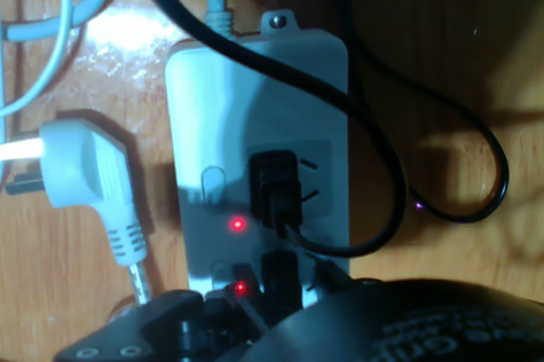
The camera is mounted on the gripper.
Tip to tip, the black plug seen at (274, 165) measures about 3 centimetres.
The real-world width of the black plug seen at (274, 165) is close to 2 centimetres.
